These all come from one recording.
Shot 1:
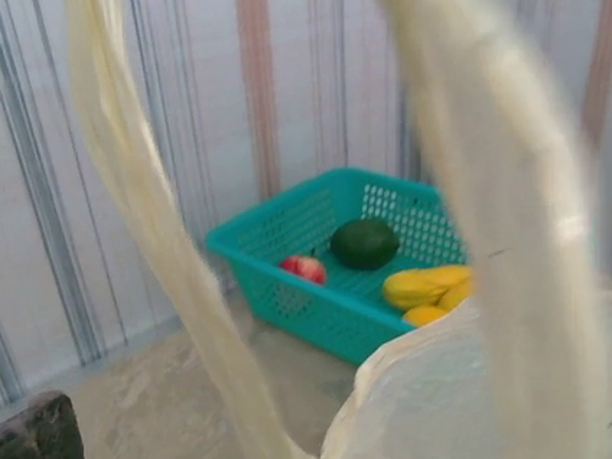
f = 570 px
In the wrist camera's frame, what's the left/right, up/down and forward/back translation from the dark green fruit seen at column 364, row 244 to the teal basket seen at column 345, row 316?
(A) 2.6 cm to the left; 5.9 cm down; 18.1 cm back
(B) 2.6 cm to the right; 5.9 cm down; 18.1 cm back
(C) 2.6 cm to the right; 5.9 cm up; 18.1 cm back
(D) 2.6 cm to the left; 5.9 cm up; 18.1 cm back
(A)
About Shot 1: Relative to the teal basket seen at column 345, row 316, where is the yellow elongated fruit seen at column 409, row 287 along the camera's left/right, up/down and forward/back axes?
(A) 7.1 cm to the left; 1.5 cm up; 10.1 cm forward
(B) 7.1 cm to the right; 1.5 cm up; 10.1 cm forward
(B)
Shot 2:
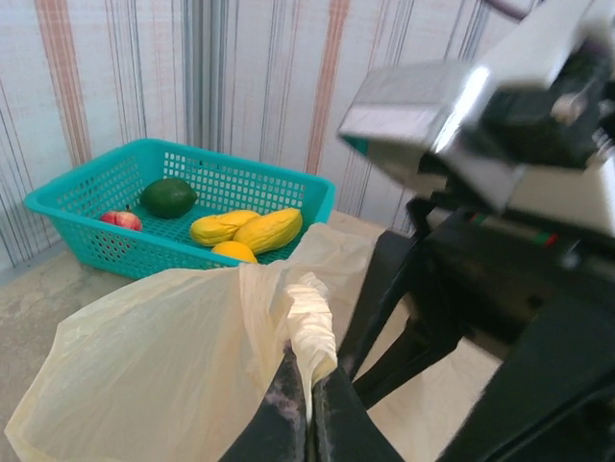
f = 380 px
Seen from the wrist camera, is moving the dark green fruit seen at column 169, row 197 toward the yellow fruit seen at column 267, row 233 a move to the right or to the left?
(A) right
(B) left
(A)
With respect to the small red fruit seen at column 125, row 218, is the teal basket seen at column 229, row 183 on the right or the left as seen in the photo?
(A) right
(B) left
(A)
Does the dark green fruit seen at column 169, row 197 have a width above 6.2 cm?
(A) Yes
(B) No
(A)
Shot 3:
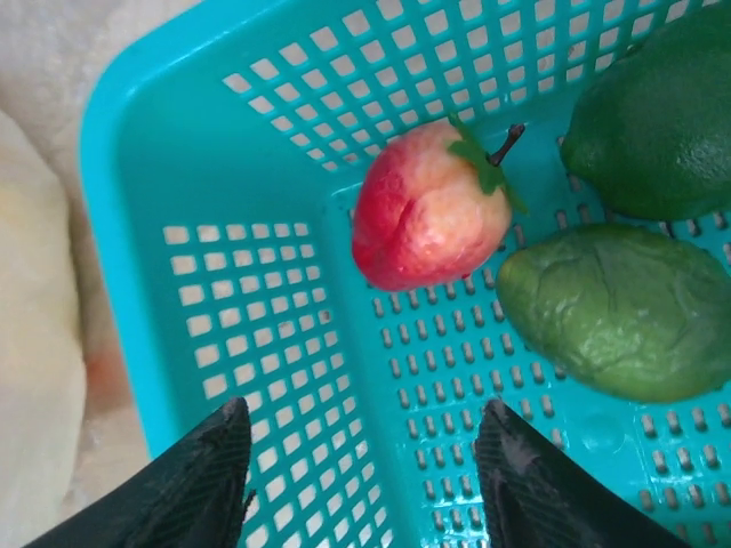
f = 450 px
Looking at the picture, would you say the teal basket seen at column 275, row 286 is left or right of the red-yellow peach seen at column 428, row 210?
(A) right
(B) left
(B)
